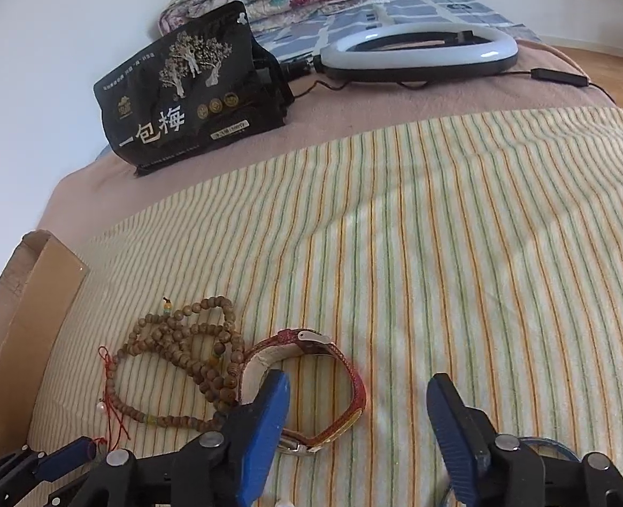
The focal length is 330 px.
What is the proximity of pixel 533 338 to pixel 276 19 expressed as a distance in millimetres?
1102

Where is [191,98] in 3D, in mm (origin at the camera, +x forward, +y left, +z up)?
(321, 136, 173)

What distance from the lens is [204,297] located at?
209mm

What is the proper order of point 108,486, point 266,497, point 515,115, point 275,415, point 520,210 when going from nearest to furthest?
point 108,486 → point 275,415 → point 266,497 → point 520,210 → point 515,115

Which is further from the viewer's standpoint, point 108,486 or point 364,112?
point 364,112

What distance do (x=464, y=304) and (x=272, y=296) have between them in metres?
0.105

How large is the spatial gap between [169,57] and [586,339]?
42.9 cm

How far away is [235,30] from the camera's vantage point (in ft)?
0.884

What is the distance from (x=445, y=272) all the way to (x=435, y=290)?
12 millimetres

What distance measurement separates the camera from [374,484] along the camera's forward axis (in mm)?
111

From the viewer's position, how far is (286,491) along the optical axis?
0.122 metres

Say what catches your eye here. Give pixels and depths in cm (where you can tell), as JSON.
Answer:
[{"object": "beads", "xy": [180, 347], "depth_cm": 18.1}, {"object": "watch", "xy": [319, 390], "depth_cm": 14.6}, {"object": "ring light", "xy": [421, 50]}]

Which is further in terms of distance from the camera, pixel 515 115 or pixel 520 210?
pixel 515 115

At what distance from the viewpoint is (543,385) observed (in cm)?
10.8

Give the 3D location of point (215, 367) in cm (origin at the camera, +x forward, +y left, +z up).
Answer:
(16.4, 5.3, -5.9)

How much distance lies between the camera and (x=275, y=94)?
1.039 ft

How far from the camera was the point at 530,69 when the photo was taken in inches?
10.74

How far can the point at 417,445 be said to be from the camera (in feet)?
0.378
